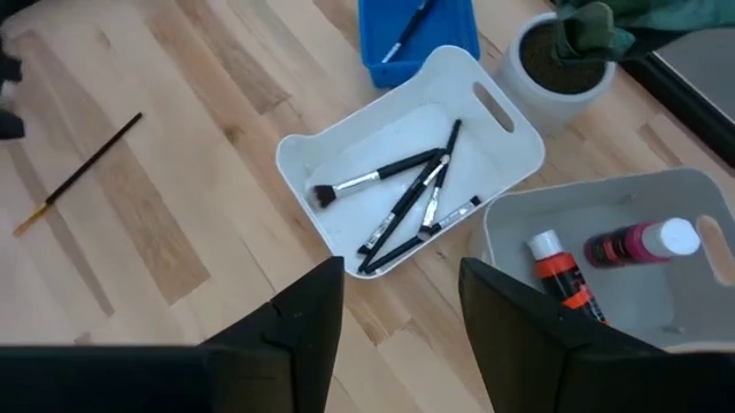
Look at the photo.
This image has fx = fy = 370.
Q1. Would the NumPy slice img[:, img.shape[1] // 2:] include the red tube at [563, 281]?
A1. yes

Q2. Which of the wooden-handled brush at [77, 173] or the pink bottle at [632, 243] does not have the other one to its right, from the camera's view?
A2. the pink bottle

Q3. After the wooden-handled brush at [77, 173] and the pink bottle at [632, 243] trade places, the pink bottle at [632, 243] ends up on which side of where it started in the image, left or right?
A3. left

